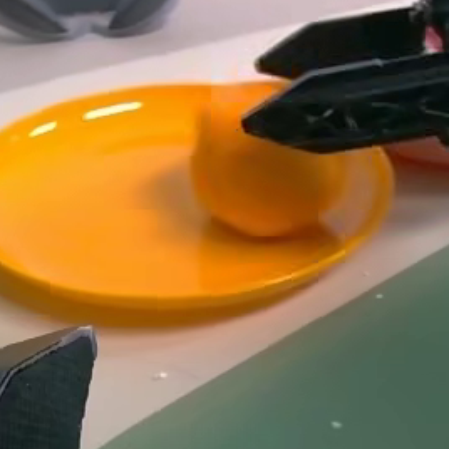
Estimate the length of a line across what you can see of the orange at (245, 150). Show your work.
Actual size ≈ 6.7 cm
Edges: (205, 105), (313, 227)
Apparent size = √((313 − 205)² + (227 − 105)²) = 163 px
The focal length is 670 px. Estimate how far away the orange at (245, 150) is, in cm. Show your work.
Depth = focal length × actual size / apparent size = 670 × 6.7 / 163 = 27.5 cm
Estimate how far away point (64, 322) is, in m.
0.242
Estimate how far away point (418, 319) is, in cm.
24.9
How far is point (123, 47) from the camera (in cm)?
52.3
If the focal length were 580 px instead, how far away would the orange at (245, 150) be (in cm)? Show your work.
Depth = focal length × actual size / apparent size = 580 × 6.7 / 163 = 23.8 cm
